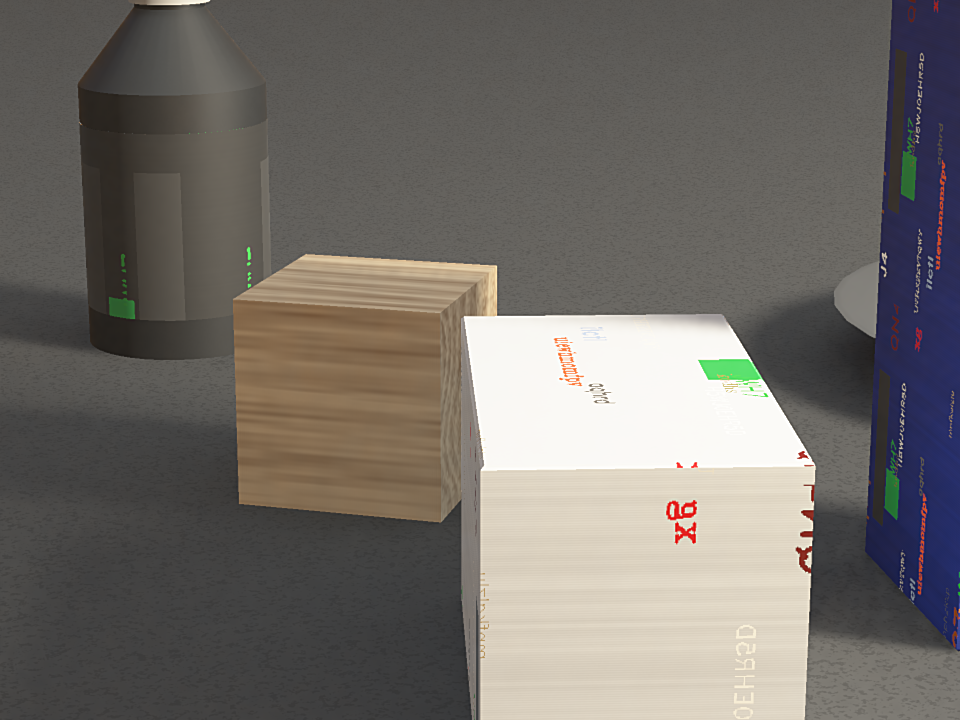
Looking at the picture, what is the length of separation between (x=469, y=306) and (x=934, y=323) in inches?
6.08

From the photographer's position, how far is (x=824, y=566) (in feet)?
1.960

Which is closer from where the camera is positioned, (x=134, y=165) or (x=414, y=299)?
(x=414, y=299)

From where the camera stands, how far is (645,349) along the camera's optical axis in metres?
0.520

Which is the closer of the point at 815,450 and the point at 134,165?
the point at 815,450

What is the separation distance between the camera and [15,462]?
686 millimetres

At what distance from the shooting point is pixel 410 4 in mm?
2002

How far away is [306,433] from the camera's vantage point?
0.636m

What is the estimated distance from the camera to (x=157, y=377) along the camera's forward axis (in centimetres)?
78.2

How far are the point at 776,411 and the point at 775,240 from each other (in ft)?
1.790

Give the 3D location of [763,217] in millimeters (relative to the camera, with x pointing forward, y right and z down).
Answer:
(1058, 138, -69)

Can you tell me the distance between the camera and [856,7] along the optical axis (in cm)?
197.7

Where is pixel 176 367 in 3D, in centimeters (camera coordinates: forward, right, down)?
(79.5, -11.1, 0.3)

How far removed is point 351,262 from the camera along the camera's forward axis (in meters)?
0.678

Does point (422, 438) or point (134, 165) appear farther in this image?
point (134, 165)

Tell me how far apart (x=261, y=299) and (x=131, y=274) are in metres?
0.180

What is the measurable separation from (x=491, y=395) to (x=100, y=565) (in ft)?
0.540
